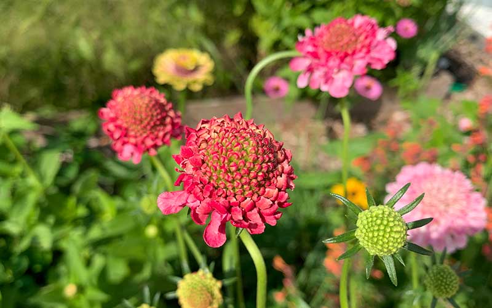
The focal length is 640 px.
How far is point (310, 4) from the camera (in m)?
0.65
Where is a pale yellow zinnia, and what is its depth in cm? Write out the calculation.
Position in the image: (184, 69)
Edges: (154, 66), (211, 71)
Apparent size = √((211 - 154)² + (71 - 66)²) = 57 px
Actual size ≈ 4.7 cm
Distance from the camera = focal length × actual size / apparent size = 640 × 4.7 / 57 = 52.8 cm
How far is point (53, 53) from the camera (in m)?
0.64
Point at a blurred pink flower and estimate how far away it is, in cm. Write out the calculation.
Position in the image: (341, 53)
Edges: (293, 70), (392, 31)
Apparent size = √((392 - 293)² + (70 - 31)²) = 106 px
Actual size ≈ 5.5 cm
Distance from the camera = focal length × actual size / apparent size = 640 × 5.5 / 106 = 33.2 cm
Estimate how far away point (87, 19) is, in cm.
66.1
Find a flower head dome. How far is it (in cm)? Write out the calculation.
Position in the image: (231, 177)
Edges: (163, 213), (284, 149)
Apparent size = √((284 - 163)² + (213 - 149)²) = 137 px
Actual size ≈ 5.5 cm
Distance from the camera = focal length × actual size / apparent size = 640 × 5.5 / 137 = 25.7 cm
